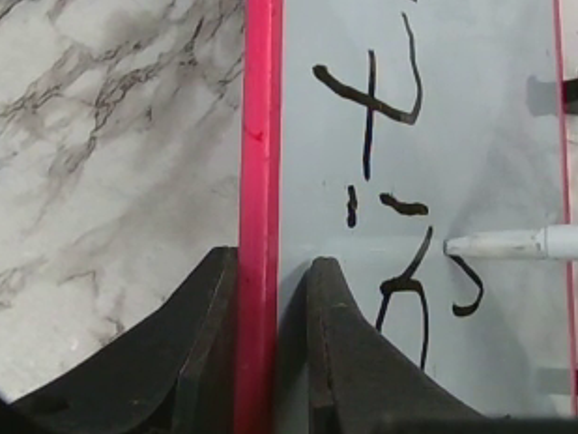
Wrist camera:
Camera distance of the spot at [341, 210], in inches? No need to be exact. Return JSON.
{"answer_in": 6}
Quick one: depth of the spot at [436, 126], in inches? No need to be exact. Return JSON.
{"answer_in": 8}
closer to camera: the spot at [390, 128] or the spot at [457, 255]? Return JSON.
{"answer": "spot at [390, 128]"}
